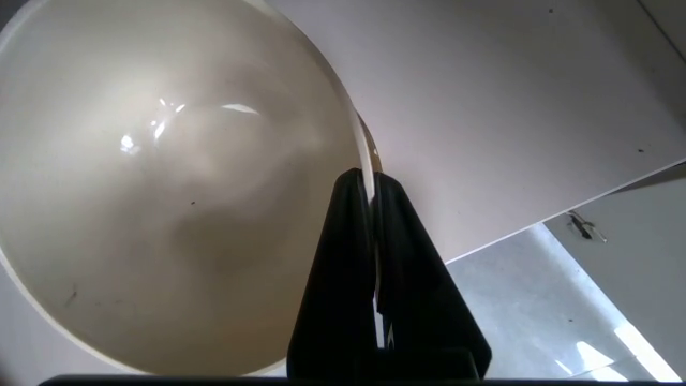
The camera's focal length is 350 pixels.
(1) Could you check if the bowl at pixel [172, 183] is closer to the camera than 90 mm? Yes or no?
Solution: No
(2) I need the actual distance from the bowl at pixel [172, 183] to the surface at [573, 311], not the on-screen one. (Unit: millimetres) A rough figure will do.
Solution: 541 mm
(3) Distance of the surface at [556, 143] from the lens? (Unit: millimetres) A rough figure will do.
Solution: 158 mm
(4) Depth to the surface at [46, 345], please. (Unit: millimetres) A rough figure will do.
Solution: 242 mm
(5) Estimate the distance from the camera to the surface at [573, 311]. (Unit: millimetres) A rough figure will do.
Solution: 486 mm
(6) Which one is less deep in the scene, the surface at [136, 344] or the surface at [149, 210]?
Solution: The surface at [136, 344]
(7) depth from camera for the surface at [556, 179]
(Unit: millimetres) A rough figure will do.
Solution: 157 mm
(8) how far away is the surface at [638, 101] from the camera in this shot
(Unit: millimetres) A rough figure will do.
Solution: 150 mm
